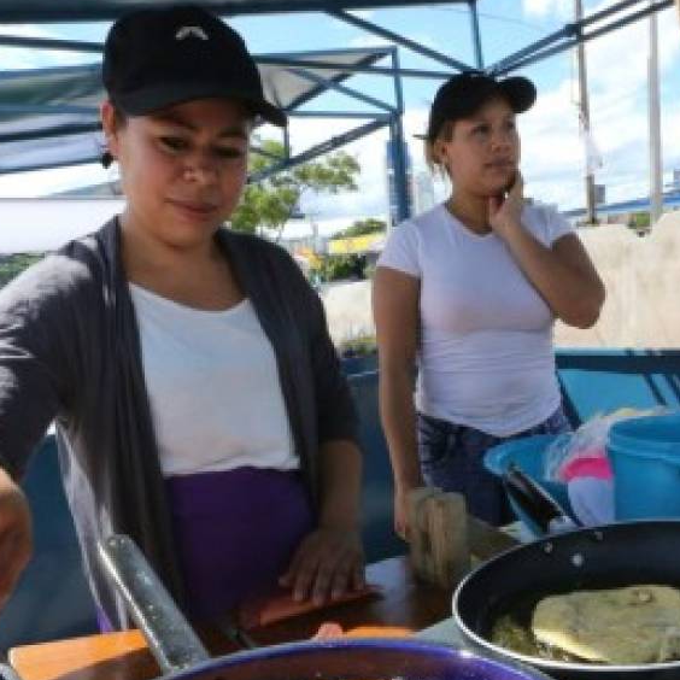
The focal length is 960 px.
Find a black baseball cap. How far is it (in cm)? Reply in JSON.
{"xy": [180, 63], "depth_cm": 105.4}
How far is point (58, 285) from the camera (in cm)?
106.2
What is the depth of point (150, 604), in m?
0.73
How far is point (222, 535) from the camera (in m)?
1.20
